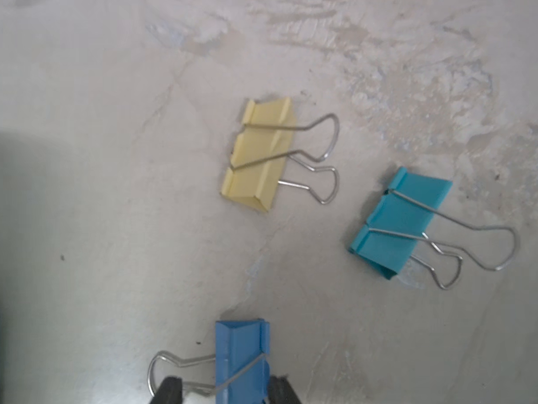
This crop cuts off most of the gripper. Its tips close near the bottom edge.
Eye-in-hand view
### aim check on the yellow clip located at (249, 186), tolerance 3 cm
Nope

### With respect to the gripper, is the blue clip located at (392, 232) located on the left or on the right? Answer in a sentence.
Horizontally, the blue clip located at (392, 232) is offset from the gripper to the right.

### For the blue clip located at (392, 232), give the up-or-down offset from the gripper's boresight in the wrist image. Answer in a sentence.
According to the wrist camera, the blue clip located at (392, 232) sits relative to the claw's center line at 1.8 cm up.

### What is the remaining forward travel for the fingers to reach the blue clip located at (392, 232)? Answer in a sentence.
The remaining forward travel before the fingers are even with the blue clip located at (392, 232) is 7.2 cm.

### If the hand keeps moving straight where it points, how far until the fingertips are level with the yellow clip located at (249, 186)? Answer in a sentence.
Along where the gripper points, the separation between its tips and the yellow clip located at (249, 186) is 7.9 cm.

